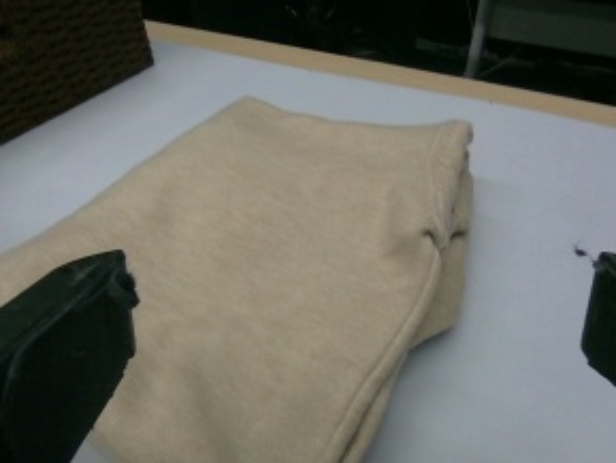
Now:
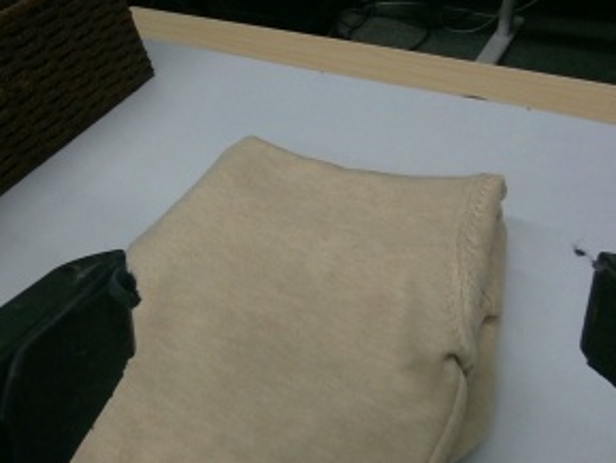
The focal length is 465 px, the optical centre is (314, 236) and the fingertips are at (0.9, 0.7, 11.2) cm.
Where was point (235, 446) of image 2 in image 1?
[228, 314]
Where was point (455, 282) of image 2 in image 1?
[430, 188]
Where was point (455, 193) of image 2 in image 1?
[429, 132]
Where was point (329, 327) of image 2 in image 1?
[318, 227]
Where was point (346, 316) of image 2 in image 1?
[333, 220]
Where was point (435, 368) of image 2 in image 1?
[414, 244]
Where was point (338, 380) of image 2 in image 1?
[325, 265]
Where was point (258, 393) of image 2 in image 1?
[252, 275]
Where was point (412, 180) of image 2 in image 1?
[392, 127]
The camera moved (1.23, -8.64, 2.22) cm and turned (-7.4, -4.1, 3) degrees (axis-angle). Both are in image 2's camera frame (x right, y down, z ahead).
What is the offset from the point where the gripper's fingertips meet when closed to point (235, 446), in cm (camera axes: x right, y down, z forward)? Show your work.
In image 1: (228, 314)
Lens distortion: small
Corrected for the turn = (228, 314) rotated by (7.4, 4.1, -3) degrees = (266, 256)
Disparity in y = 256 − 446 = -190 px
Pixels from centre = 256 − 236 = 20 px
Depth = (focal length × move down − pixels from centre × move ahead) / disparity = (465 × (-8.64) − 20 × 2.22) / (-190) = (-4017.6 − 44.4) / (-190) = -4062 / (-190) = 21.4 cm
Right of the camera = (x − centre x) × depth / focal length = (235 − 314) × 21.4 / 465 = -3.6 cm
Down from the camera = (y − centre y) × depth / focal length = (446 − 236) × 21.4 / 465 = 9.7 cm
Offset = (right, down, depth) − fingertips = (-3.6, 9.7, 21.4) − (0.9, 0.7, 11.2) = (-4.5, 9.0, 10.2) cm
Would the fingertips close on that exact spot? no
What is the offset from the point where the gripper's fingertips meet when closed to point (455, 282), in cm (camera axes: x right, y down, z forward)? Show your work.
In image 1: (430, 188)
Lens distortion: small
Corrected for the turn = (430, 188) rotated by (7.4, 4.1, -3) degrees = (465, 117)
Disparity in y = 117 − 282 = -165 px
Pixels from centre = 117 − 236 = -119 px
Depth = (focal length × move down − pixels from centre × move ahead) / disparity = (465 × (-8.64) − (-119) × 2.22) / (-165) = (-4017.6 − (-264.18)) / (-165) = -3753.42 / (-165) = 22.7 cm
Right of the camera = (x − centre x) × depth / focal length = (455 − 314) × 22.7 / 465 = 6.9 cm
Down from the camera = (y − centre y) × depth / focal length = (282 − 236) × 22.7 / 465 = 2.2 cm
Offset = (right, down, depth) − fingertips = (6.9, 2.2, 22.7) − (0.9, 0.7, 11.2) = (6.0, 1.5, 11.5) cm
Would the fingertips close on that exact spot? no
